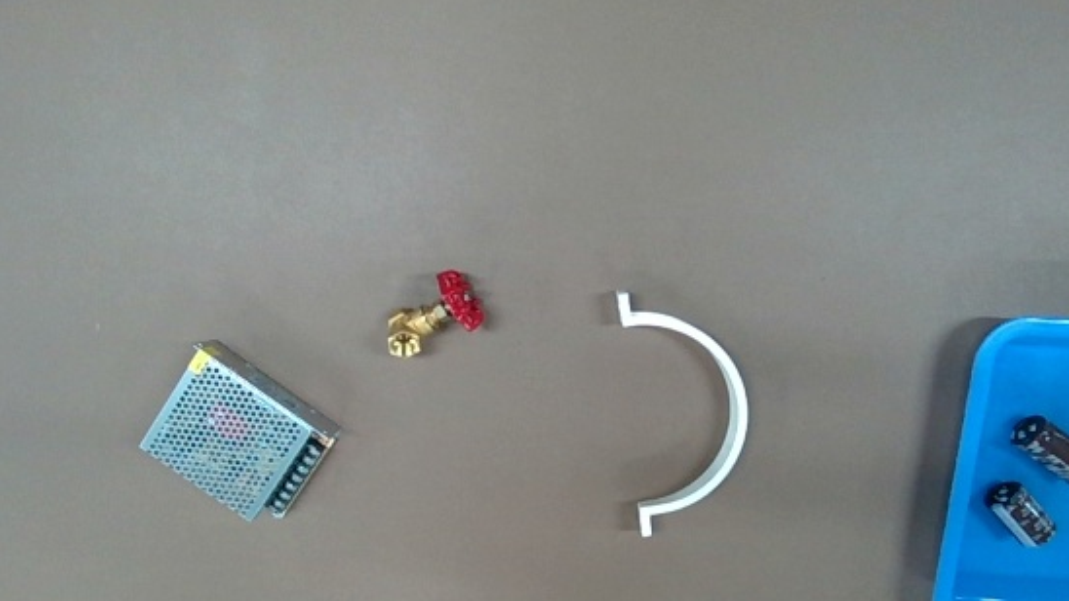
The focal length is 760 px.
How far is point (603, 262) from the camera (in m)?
0.60
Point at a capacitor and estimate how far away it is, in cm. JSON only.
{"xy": [1009, 502], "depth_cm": 58.9}
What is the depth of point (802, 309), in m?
0.60
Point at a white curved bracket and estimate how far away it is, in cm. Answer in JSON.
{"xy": [675, 502], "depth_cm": 60.9}
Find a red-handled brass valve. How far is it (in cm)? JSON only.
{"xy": [459, 307], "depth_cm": 56.5}
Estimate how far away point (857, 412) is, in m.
0.61
